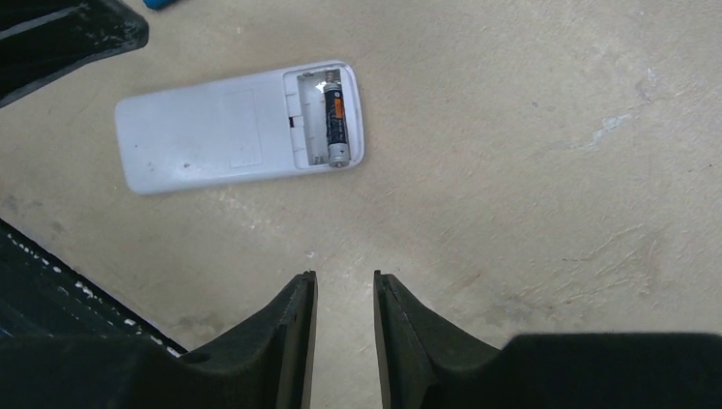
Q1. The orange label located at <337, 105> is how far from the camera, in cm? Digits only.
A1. 20.3

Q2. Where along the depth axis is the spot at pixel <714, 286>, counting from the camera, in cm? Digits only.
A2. 20.6

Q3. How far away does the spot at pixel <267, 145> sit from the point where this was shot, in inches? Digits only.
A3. 8.3

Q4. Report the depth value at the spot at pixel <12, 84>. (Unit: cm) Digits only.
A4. 13.9

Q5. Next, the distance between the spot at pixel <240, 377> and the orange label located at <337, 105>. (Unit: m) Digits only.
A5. 0.167

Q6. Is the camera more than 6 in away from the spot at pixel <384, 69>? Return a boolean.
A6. True

